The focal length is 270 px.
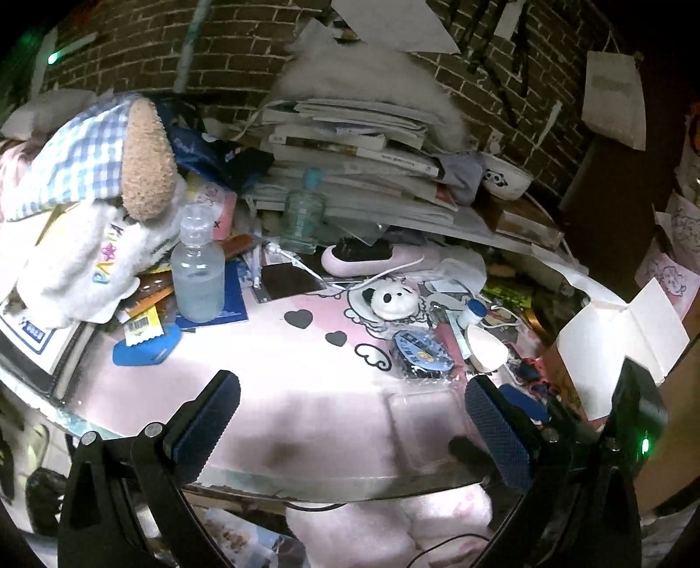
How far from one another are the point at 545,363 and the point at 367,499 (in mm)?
310

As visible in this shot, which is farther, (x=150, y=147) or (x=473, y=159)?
(x=473, y=159)

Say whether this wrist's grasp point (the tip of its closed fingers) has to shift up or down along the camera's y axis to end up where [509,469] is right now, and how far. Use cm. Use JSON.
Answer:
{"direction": "down", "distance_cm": 2.0}

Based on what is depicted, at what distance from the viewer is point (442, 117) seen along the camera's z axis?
0.402m

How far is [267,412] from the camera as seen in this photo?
189 millimetres

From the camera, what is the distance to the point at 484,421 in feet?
0.280

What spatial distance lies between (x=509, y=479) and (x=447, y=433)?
177 mm

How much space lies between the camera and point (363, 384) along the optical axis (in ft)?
0.771

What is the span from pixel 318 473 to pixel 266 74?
727 mm

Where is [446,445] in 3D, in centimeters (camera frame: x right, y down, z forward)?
(8.9, 13.5, 20.8)

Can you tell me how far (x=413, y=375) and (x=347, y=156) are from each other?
303 mm

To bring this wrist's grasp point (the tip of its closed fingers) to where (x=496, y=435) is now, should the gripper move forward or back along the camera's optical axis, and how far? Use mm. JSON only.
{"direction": "back", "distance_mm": 56}

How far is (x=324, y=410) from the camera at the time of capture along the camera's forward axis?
0.206 m

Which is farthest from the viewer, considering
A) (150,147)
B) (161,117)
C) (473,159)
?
(473,159)

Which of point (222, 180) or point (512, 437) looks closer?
point (512, 437)

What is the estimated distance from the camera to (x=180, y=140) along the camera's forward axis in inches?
7.66

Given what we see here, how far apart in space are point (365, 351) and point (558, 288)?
455 millimetres

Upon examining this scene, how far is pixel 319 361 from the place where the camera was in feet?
0.785

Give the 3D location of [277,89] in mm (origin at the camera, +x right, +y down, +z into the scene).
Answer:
(-118, -341, 331)

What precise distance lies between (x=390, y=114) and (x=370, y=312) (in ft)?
0.933

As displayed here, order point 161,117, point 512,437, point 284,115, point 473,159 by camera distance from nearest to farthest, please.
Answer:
point 512,437 < point 161,117 < point 284,115 < point 473,159

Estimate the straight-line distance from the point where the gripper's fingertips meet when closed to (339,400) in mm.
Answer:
101

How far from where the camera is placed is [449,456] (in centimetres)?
20.0

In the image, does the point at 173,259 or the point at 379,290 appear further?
the point at 379,290

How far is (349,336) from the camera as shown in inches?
10.72

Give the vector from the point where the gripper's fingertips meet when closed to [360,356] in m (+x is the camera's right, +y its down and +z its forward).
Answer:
(0.011, 0.022, 0.127)

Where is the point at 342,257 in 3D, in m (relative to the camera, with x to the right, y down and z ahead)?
(-0.008, -0.049, 0.317)
